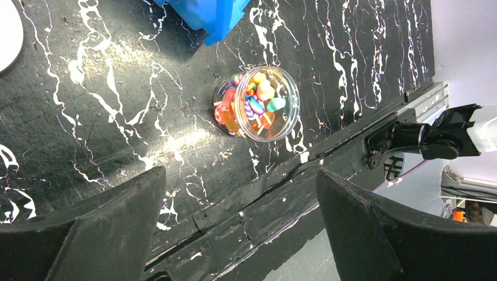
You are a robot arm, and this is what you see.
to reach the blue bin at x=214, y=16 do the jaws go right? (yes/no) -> no
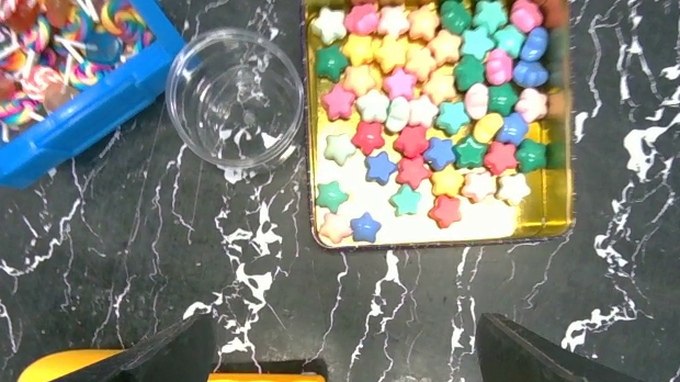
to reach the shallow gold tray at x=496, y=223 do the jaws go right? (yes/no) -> yes
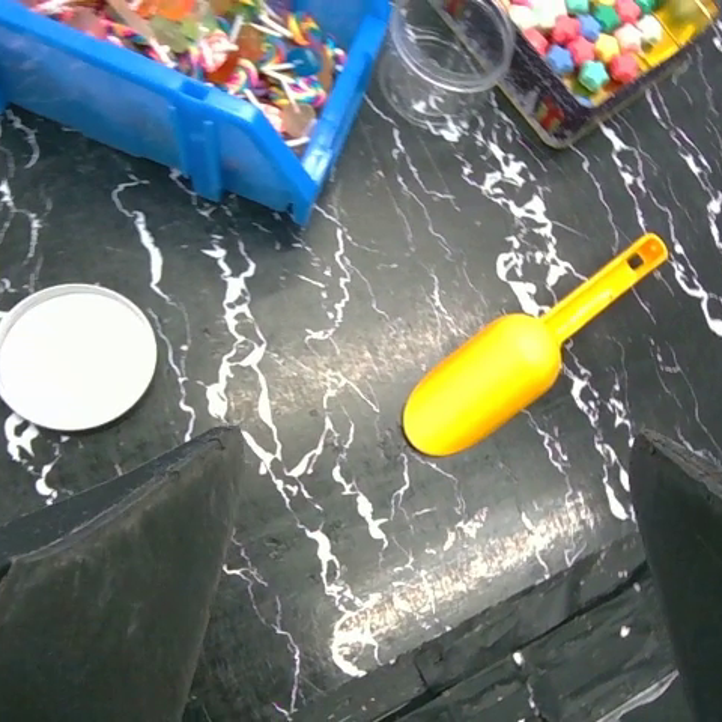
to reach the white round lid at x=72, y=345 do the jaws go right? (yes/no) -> no
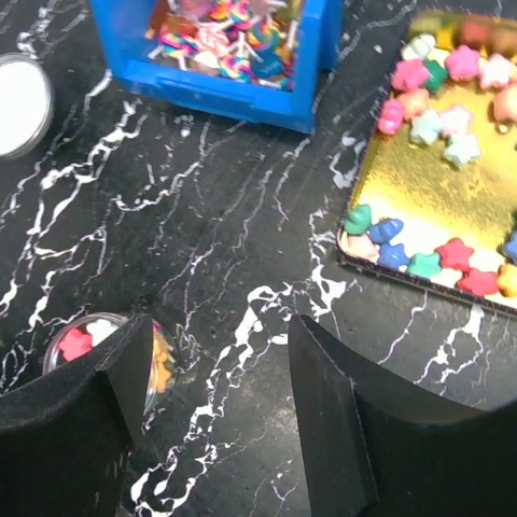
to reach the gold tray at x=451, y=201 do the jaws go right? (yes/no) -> yes
